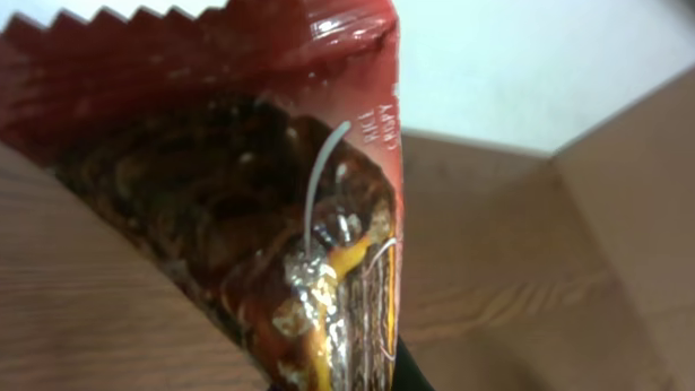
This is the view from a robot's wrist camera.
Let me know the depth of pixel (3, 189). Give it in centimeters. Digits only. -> 31.3
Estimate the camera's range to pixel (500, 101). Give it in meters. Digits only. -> 0.663
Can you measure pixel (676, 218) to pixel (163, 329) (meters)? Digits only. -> 0.944
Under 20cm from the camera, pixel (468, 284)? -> no
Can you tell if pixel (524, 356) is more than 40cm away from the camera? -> yes
